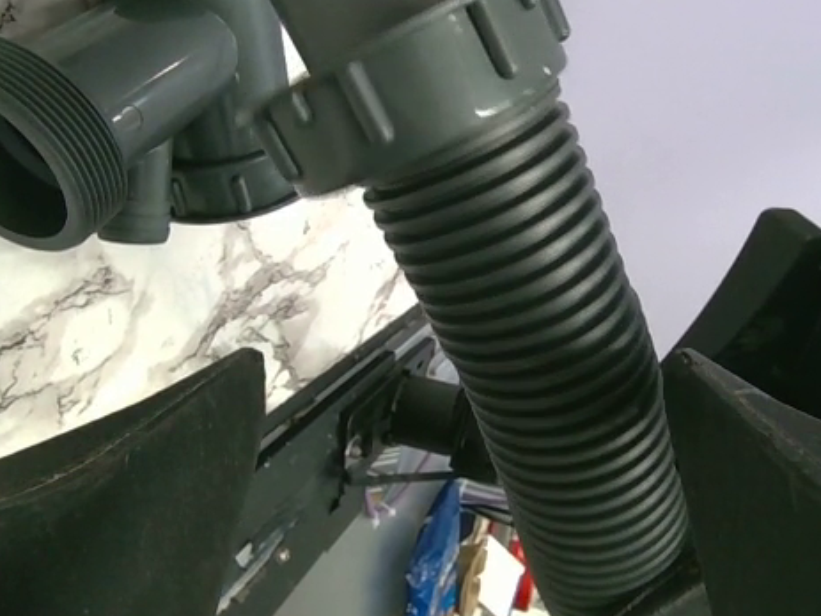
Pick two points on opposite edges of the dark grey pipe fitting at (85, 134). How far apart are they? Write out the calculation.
Physical span ≈ 5.6 cm
Edge pixels: (58, 27), (107, 221)
Span in pixels = √((107 − 58)² + (221 − 27)²) = 200 px
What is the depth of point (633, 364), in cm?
14.8
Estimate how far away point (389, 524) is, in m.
0.682
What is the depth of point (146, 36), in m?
0.205
